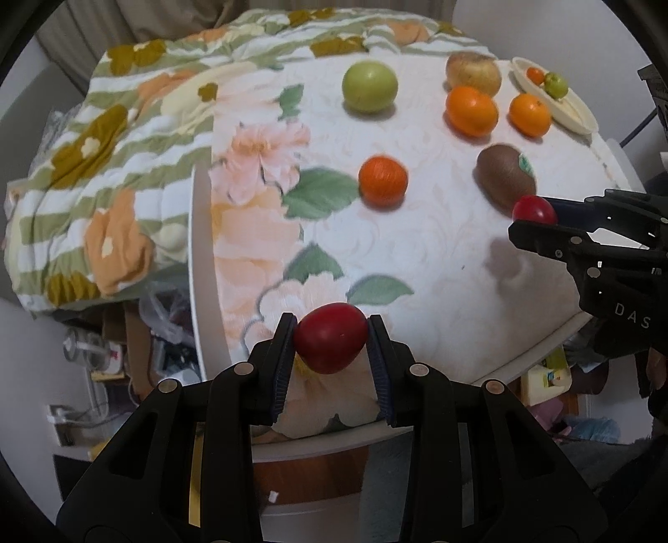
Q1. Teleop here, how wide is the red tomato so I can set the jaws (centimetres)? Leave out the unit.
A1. 3.3

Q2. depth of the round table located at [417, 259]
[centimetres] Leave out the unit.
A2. 17.1

